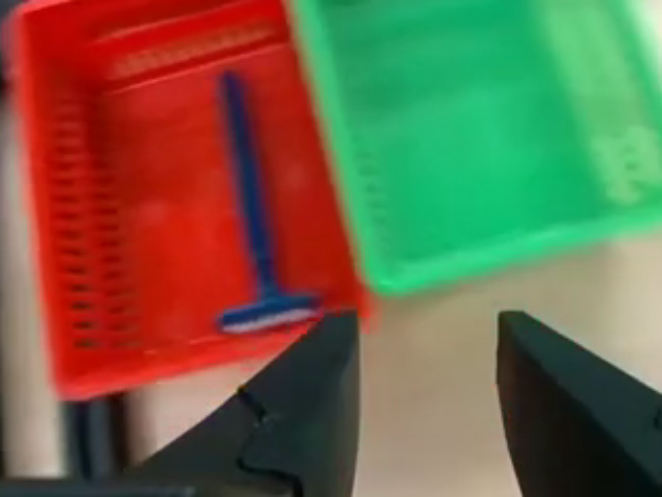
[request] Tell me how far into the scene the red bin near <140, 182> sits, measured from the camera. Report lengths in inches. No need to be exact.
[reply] 12 inches
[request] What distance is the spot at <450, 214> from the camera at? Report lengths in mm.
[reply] 278 millimeters
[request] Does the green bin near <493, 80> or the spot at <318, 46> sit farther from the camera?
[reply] The green bin near <493, 80>
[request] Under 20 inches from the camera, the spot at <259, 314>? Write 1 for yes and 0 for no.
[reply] 1
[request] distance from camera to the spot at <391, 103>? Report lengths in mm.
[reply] 290 millimeters
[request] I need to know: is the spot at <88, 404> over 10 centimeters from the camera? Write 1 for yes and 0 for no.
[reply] 1
